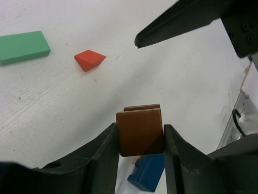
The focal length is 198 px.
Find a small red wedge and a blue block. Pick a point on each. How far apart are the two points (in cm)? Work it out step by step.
Small red wedge: pixel (89, 59), depth ≈ 28.3 cm
Blue block: pixel (147, 171), depth ≈ 26.9 cm
Gap in the image plane ≈ 17.7 cm
Depth gap = 28.3 - 26.9 = 1.4 cm
Straight-line distance = √(gap in the image plane² + depth gap²) = √(17.7² + 1.4²) = 17.8 cm
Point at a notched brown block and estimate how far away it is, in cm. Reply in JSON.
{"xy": [140, 130], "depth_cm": 15.4}
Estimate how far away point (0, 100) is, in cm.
22.6
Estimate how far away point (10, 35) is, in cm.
23.5
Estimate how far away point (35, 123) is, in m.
0.240
